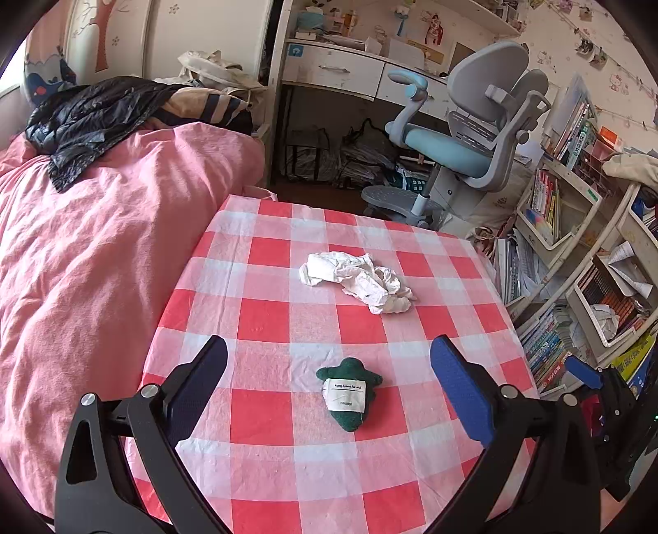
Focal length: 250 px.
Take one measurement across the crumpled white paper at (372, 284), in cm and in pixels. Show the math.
Actual size ≈ 15.0 cm
Opposite edges: (308, 256), (411, 301)
Size in the image = √((411 − 308)² + (301 − 256)²) = 112 px
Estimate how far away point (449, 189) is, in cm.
108.9
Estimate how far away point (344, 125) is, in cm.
142.9
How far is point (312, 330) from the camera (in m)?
0.27
